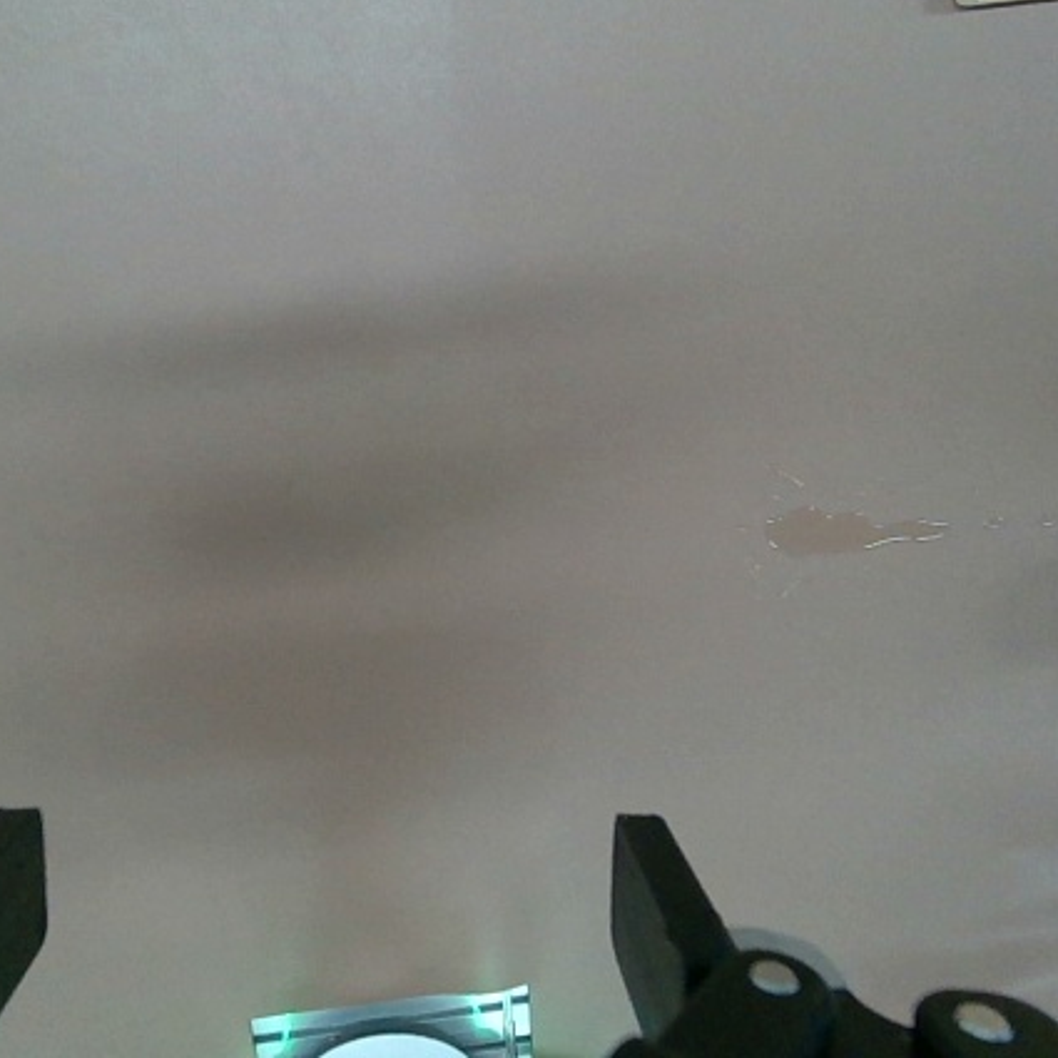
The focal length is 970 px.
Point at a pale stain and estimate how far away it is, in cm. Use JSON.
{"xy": [802, 533], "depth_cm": 57.1}
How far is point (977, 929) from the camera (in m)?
0.69
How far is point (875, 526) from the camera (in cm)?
57.3
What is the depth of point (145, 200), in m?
0.48
